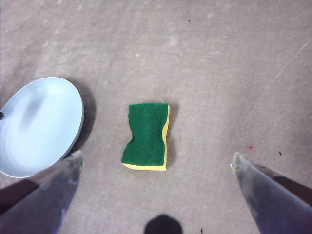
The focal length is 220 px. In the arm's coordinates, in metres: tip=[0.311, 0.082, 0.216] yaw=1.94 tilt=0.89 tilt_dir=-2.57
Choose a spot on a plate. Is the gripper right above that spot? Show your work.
Plate: at (39, 126)
Going straight down, the gripper lands at: (193, 202)
Offset right in the image ≈ -0.293 m
Offset up in the image ≈ 0.149 m
Image right, in the arm's axes = (cos(yaw), sin(yaw)) = (cos(1.94), sin(1.94)) = (-0.361, 0.933)
Image up, in the arm's axes = (-sin(yaw), cos(yaw)) = (-0.933, -0.361)
Move = offset right × image right + offset up × image up = -0.293 × (-0.361, 0.933) + 0.149 × (-0.933, -0.361) = (-0.033, -0.327) m
Goal = tip + move = (0.311, 0.082) + (-0.033, -0.327) = (0.278, -0.245) m
Distance to move = √((-0.033)² + (-0.327)²) = 0.329 m
Lined up (within 0.02 m)? 0.329 ≥ 0.02, so no
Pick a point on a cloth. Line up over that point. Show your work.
Cloth: at (145, 136)
Going straight down, the gripper lands at: (193, 202)
Offset right in the image ≈ -0.063 m
Offset up in the image ≈ 0.091 m
Image right, in the arm's axes = (cos(yaw), sin(yaw)) = (cos(1.94), sin(1.94)) = (-0.361, 0.933)
Image up, in the arm's axes = (-sin(yaw), cos(yaw)) = (-0.933, -0.361)
Move = offset right × image right + offset up × image up = -0.063 × (-0.361, 0.933) + 0.091 × (-0.933, -0.361) = (-0.062, -0.092) m
Goal = tip + move = (0.311, 0.082) + (-0.062, -0.092) = (0.249, -0.010) m
Distance to move = √((-0.062)² + (-0.092)²) = 0.111 m
Lined up already (within 0.02 m)? 0.111 ≥ 0.02, so no
